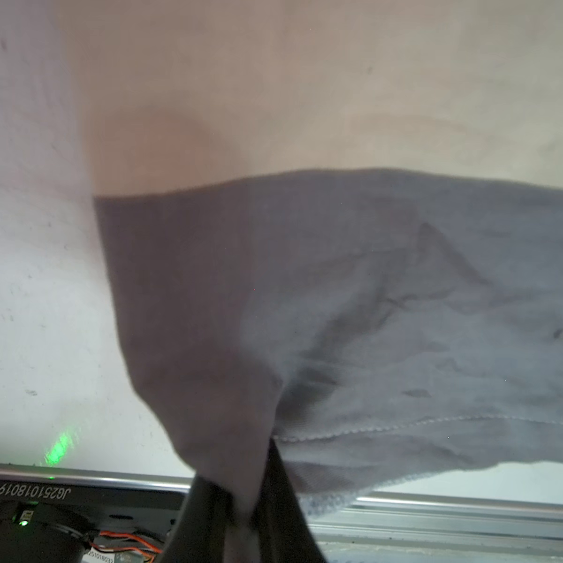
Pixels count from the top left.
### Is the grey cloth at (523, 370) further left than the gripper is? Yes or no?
No

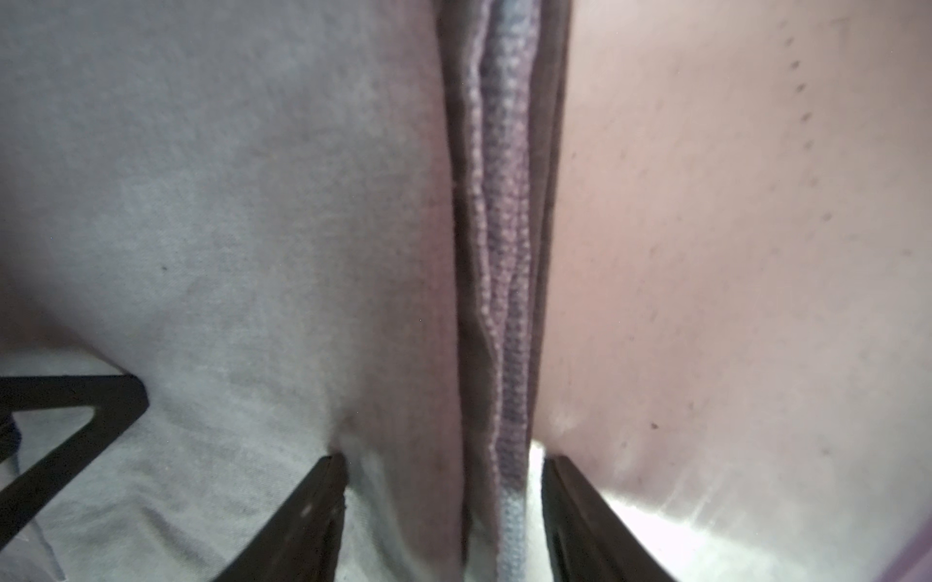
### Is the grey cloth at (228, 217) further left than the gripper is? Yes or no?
Yes

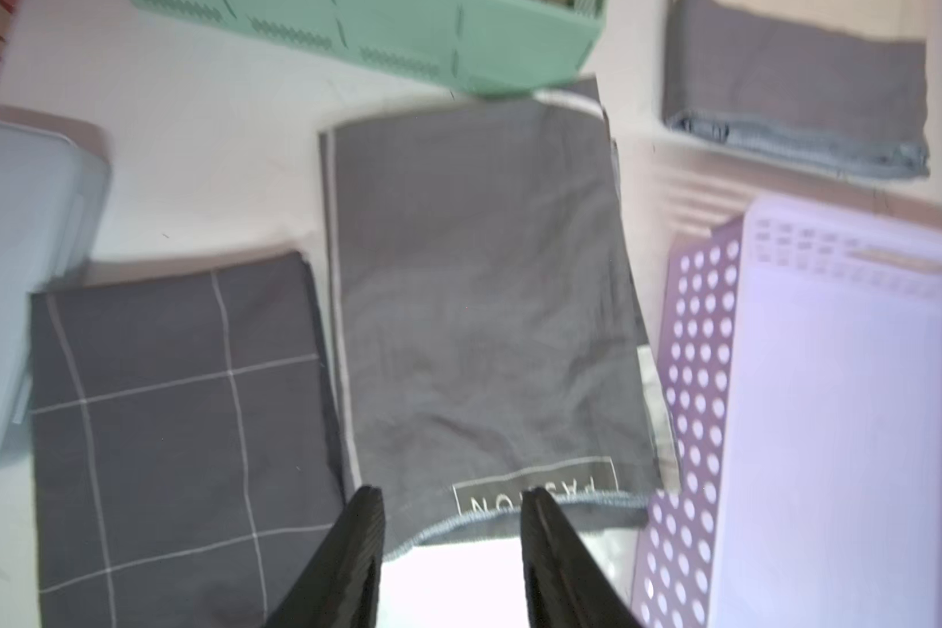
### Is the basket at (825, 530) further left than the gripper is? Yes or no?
No

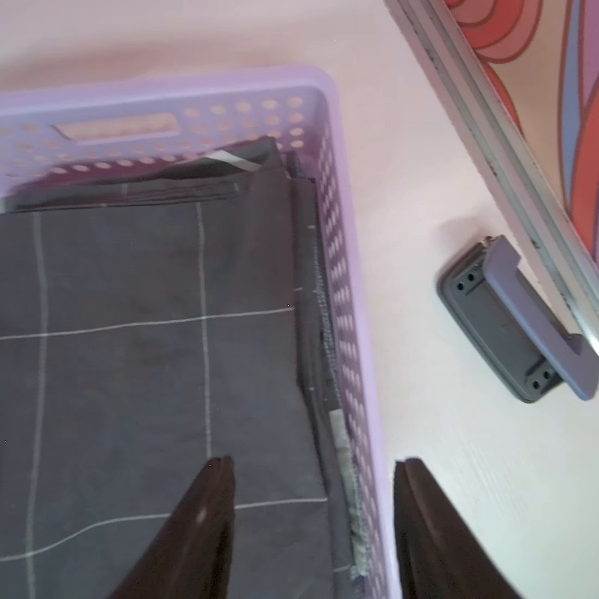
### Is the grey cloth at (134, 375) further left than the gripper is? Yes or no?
Yes

